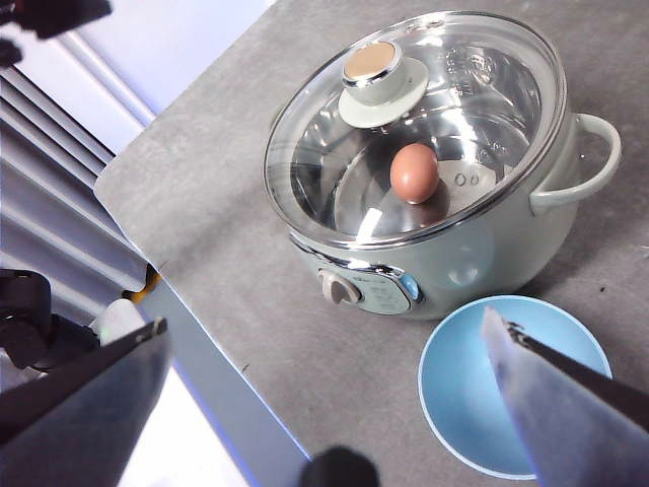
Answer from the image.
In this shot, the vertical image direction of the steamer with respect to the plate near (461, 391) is up.
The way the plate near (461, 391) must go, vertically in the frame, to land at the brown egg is up.
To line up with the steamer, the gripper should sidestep right.
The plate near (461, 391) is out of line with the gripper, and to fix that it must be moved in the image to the left.
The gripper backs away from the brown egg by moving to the left.
